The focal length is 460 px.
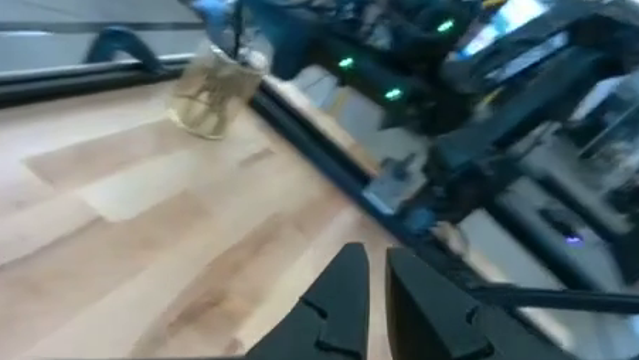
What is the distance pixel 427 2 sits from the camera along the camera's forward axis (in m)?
0.432

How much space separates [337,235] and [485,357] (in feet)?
1.650

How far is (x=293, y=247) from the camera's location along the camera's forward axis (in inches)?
19.37

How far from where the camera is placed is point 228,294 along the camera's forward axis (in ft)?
1.286

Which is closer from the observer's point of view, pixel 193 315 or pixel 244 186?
pixel 193 315

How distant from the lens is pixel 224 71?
500 millimetres

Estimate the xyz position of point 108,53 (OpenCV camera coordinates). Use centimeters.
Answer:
(-24.0, -14.4, 53.2)

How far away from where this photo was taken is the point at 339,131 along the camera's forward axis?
0.786 metres

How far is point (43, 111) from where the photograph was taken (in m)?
0.419

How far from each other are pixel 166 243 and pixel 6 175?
12.6cm

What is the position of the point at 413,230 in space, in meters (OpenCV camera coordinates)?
(0.132, 0.071, 0.641)

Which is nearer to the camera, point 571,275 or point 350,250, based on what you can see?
point 350,250

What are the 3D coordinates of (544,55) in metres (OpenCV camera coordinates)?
(0.258, -0.142, 0.514)

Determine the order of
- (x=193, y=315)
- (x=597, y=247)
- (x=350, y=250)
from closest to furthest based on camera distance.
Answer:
(x=350, y=250) → (x=193, y=315) → (x=597, y=247)

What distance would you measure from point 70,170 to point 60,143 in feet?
0.103

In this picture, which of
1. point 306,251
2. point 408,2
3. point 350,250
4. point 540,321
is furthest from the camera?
point 540,321

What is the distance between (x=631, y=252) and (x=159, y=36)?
3.706m

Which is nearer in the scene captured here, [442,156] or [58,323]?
[58,323]

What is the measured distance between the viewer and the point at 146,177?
1.427 feet

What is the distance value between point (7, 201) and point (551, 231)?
0.934m

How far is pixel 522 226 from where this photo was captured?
0.895m

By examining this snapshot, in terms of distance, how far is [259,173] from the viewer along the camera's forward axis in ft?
1.826

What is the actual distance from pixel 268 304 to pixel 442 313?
14.06 inches
